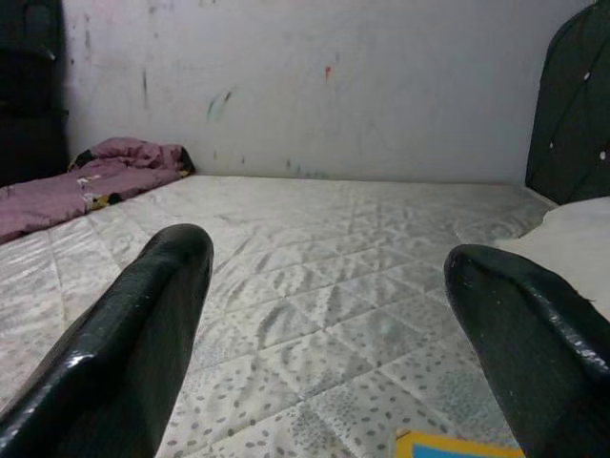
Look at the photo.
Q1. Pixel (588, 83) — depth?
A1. Around 98.8 cm.

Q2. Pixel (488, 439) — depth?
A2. Around 36.2 cm.

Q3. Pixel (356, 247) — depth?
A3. Around 81.2 cm.

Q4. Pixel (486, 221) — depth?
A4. Around 97.9 cm.

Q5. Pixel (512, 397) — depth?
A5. Around 7.5 cm.

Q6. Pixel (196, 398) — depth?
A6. Around 40.5 cm.

